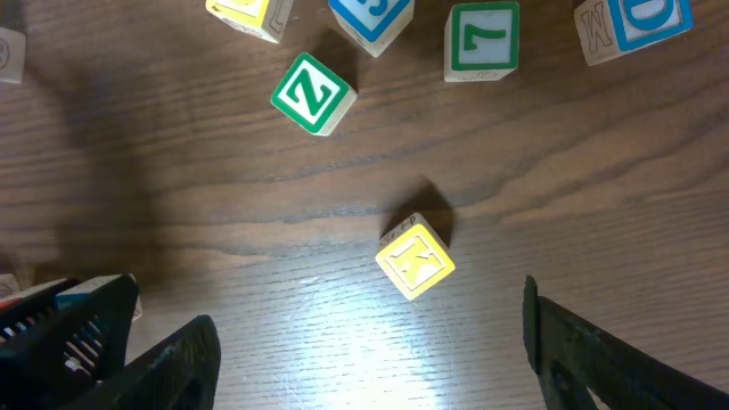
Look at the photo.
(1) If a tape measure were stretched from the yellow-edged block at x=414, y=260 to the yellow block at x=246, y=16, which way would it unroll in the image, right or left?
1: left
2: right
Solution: 1
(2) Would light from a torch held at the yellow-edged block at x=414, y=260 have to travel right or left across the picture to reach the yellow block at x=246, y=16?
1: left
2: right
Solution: 1
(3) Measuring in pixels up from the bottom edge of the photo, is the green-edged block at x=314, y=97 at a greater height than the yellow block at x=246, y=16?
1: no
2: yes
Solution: 1
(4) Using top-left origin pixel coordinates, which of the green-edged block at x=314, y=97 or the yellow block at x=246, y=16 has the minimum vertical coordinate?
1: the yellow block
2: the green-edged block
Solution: 1
